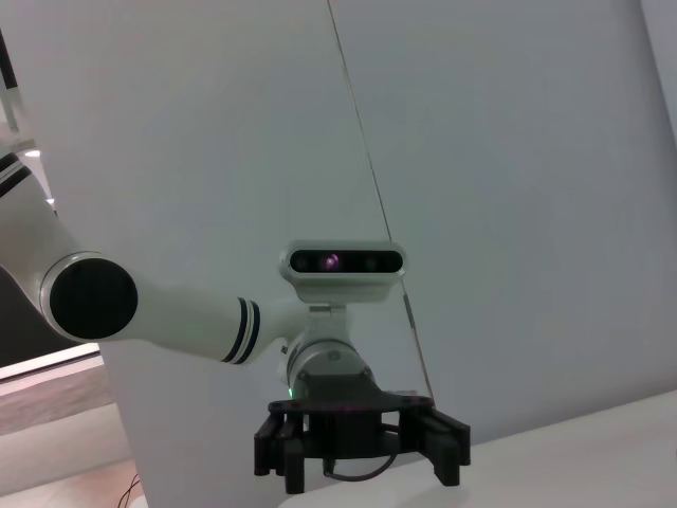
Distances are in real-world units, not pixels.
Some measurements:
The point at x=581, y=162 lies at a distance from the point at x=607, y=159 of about 3.4 centimeters.
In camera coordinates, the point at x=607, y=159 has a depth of 83.0 centimeters.
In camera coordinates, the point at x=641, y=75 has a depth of 81.8 centimeters.
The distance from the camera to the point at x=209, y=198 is 80.6 centimeters.
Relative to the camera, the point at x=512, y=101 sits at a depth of 81.3 centimeters.
